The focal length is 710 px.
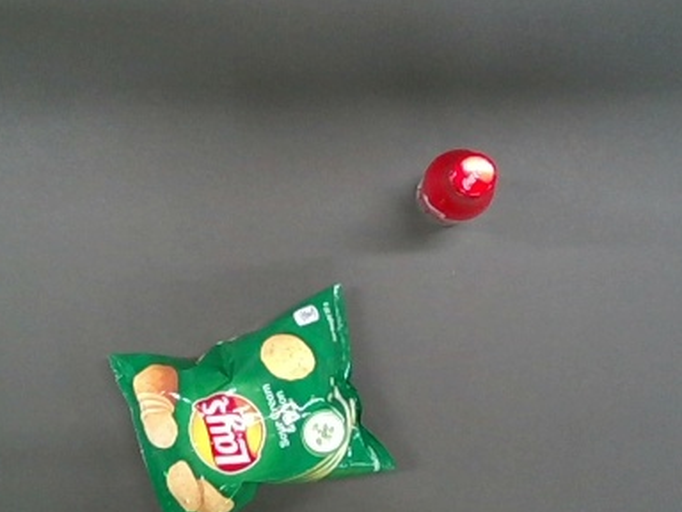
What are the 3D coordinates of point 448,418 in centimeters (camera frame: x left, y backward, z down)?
(-9.4, -61.0, 14.2)

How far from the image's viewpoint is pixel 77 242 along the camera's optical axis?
1.983 feet

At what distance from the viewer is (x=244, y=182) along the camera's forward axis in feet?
1.991

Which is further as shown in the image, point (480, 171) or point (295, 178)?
point (295, 178)

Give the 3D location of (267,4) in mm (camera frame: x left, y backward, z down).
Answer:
(62, -604, -210)

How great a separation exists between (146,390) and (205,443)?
0.074 m

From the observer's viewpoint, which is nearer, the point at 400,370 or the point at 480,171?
the point at 480,171

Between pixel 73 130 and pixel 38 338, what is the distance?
0.180 m

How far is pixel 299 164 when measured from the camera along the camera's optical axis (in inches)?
23.91

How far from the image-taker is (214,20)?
0.604 meters

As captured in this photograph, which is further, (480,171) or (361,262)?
(361,262)

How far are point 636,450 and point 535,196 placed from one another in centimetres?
24.2

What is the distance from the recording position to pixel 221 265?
0.607 m

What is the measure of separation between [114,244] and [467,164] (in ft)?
1.018

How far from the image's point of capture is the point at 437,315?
1.994ft

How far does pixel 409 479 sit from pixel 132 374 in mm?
254

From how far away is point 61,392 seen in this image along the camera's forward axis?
608 mm

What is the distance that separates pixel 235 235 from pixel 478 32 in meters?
0.268

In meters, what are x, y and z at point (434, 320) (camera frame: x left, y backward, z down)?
(-0.080, -0.608, 0.056)

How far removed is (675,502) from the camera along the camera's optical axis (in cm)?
61.7

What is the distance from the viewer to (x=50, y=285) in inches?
23.84
